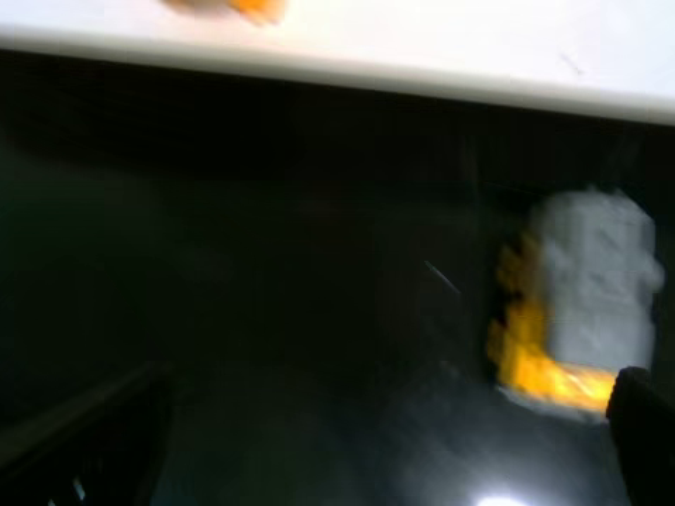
Where along the depth axis is point column 285, row 319, counting from the camera? 277 mm.
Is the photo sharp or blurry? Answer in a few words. Blurry, with soft detail
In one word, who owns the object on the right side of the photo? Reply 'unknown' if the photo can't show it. Unknown
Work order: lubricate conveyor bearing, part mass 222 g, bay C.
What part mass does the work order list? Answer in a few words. 222 g
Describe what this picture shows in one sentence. A blurry grey and orange object sits on a dark, shiny surface with a white edge across the top, and dark gripper fingers show at the lower corners.
Depth of point column 24, row 189 minus depth of point column 527, row 433? 71 mm.
